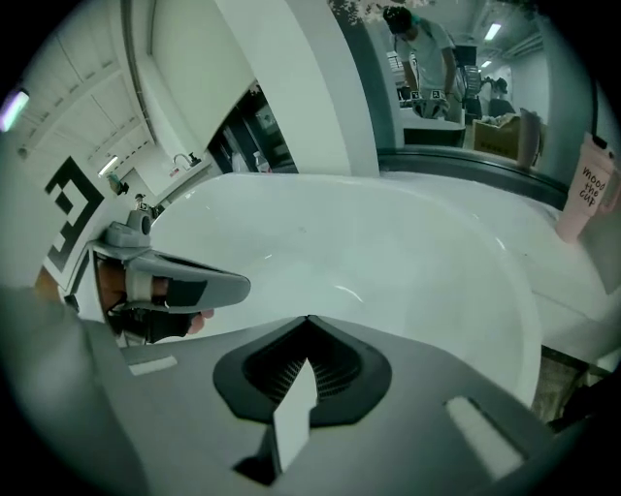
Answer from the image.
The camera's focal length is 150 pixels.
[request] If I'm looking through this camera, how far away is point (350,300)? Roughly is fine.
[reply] Close to 55 cm.
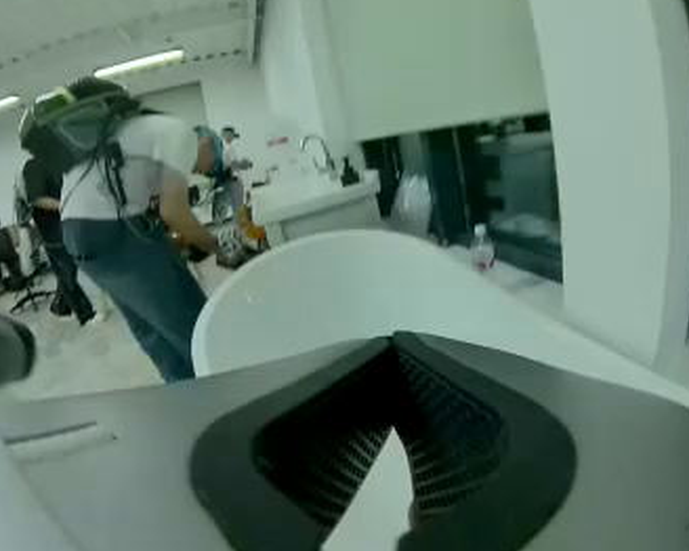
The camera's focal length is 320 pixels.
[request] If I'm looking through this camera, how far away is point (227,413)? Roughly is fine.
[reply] Close to 7 cm.
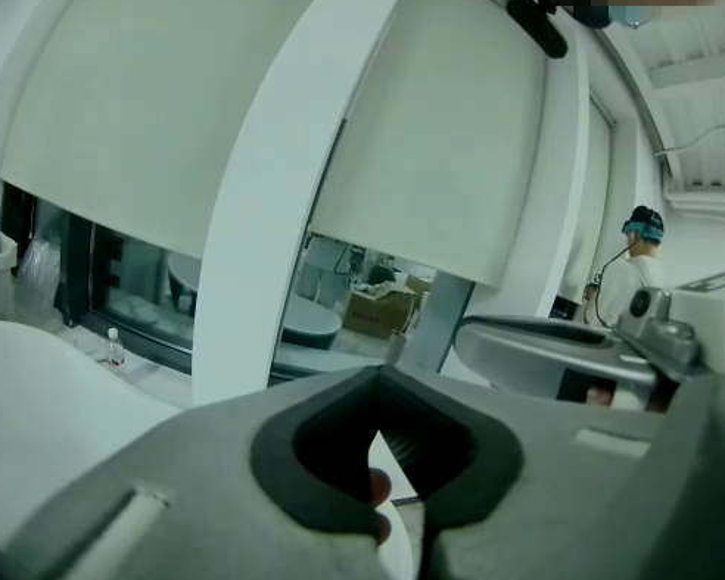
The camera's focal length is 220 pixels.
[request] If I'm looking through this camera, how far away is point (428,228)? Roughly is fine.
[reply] Close to 74 cm.
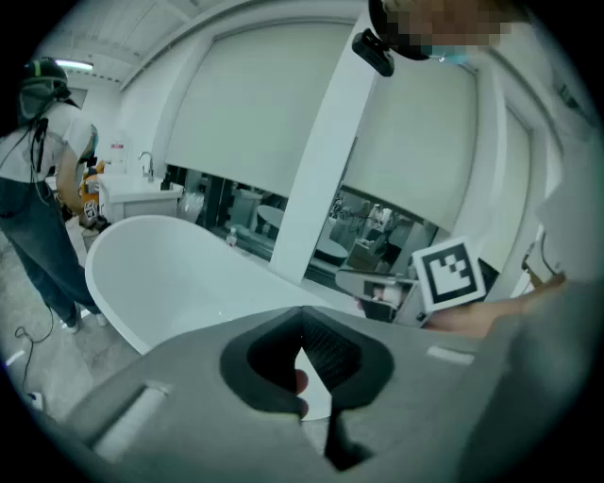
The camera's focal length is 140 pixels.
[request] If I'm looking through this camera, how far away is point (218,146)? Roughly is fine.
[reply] Close to 94 cm.
